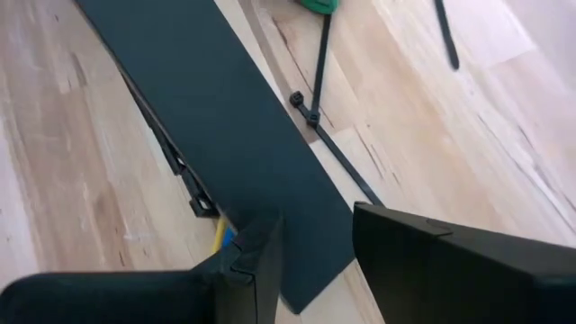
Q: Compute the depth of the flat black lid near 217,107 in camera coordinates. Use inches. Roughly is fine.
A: Approximately 5 inches
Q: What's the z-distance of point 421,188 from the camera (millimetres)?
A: Approximately 179 millimetres
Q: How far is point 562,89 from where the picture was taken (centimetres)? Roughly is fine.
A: Approximately 19 centimetres
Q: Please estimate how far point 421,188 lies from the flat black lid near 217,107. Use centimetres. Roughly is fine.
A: Approximately 13 centimetres
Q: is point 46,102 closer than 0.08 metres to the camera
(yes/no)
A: No
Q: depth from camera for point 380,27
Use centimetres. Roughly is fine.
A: Approximately 21 centimetres
